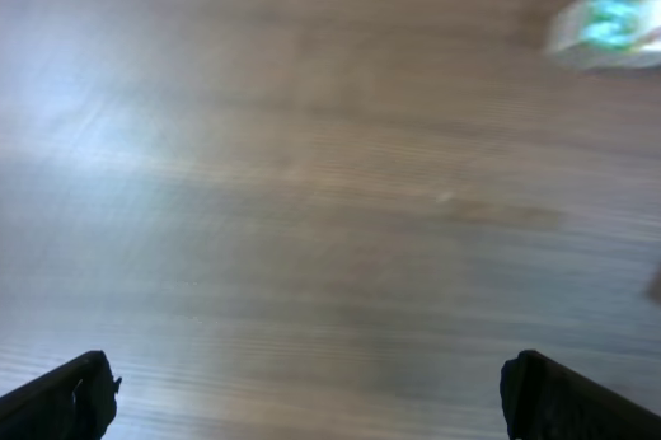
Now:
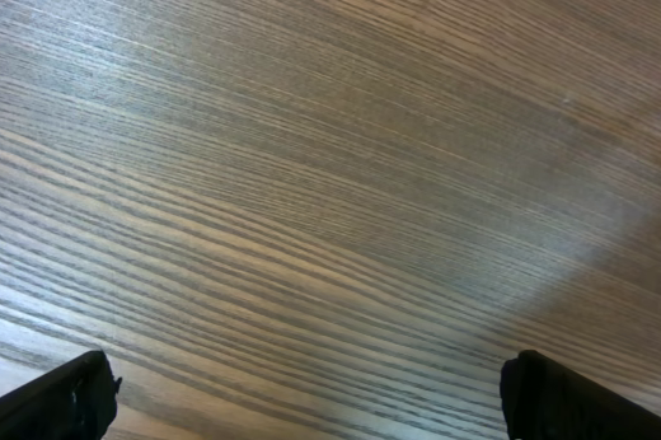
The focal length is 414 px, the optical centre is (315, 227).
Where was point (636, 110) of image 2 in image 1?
[513, 190]
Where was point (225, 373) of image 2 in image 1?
out of view
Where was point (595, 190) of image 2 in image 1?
[496, 271]
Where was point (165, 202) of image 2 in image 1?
hidden
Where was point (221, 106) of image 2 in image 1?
[134, 286]
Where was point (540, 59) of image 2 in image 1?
[404, 172]
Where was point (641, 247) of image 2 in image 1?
[562, 312]
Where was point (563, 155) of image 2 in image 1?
[454, 249]
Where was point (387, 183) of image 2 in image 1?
[292, 315]
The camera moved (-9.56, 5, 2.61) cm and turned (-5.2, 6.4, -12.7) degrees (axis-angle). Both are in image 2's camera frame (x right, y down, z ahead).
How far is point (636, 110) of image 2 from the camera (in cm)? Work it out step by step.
Same point in image 1: (513, 190)
Lens distortion: small
Corrected for the turn = (513, 190) rotated by (5.2, -6.4, 12.7) degrees = (468, 193)
Disparity in x = 468 - 636 = -168 px
Pixels from centre = 468 - 315 = 153 px
Depth = (focal length · move right - pixels from centre · move ahead) / disparity = (414 · (-9.56) - 153 · 2.61) / (-168) = (-3957.84 - 399.33) / (-168) = -4357.17 / (-168) = 25.9 cm
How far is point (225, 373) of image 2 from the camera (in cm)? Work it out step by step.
Same point in image 1: out of view, so can't triangulate
Depth ≈ 24.9 cm
